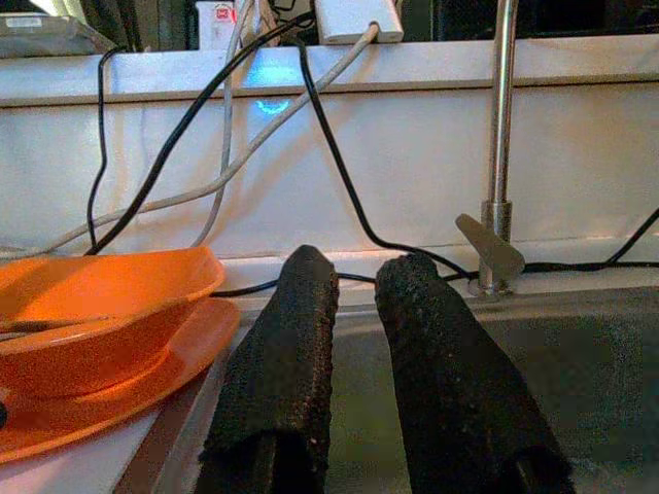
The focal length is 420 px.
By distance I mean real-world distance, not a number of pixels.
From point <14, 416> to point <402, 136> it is 36.9 centimeters.
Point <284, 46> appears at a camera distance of 38.6 centimeters.
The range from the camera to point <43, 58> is 37.1 centimeters.
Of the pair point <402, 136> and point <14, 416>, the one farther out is point <402, 136>.
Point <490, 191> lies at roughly 37.9 centimeters from the camera.
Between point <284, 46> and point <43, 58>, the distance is 21.8 centimeters.
